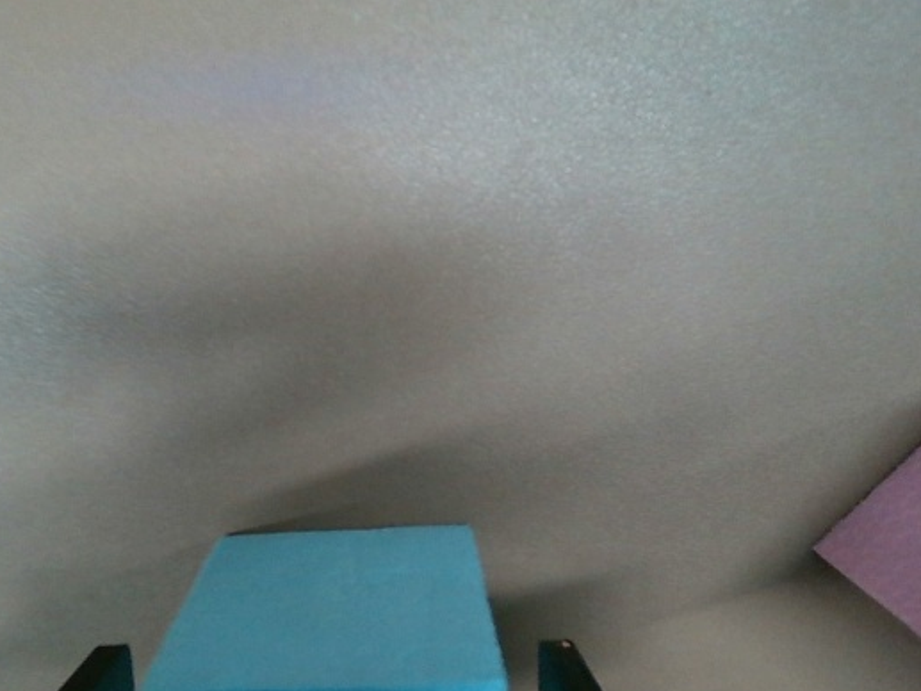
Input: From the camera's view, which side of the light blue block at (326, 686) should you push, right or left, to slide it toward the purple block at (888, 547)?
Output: left
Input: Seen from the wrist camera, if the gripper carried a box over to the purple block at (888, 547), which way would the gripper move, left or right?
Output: right
